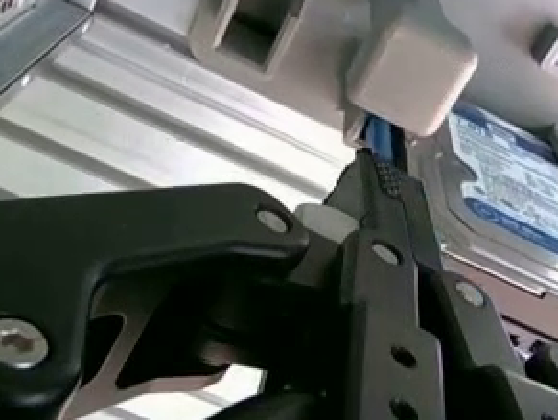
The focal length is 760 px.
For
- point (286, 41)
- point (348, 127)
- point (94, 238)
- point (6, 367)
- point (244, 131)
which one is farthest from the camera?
point (244, 131)

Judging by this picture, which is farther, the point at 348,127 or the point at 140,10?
the point at 140,10

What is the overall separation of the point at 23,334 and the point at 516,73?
306mm

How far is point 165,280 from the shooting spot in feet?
0.34

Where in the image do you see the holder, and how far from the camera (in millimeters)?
[415, 56], 205 millimeters

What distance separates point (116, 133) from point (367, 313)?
305 millimetres

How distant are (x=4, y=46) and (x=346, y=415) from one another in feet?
0.78

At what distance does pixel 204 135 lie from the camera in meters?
0.38

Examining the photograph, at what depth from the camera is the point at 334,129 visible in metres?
0.37

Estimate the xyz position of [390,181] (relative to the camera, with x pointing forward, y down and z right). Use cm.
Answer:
(15.4, -0.6, 2.3)

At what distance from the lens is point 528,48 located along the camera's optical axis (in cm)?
33.6

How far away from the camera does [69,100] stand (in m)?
0.38

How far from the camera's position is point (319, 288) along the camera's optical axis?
0.377ft

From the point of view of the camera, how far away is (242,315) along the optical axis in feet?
0.38

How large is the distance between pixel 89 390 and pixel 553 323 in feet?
0.57

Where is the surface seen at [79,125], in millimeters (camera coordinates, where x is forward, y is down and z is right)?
(386, -41, -98)

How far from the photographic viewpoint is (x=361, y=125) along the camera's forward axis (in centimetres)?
32.3

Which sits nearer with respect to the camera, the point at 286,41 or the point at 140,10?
the point at 286,41
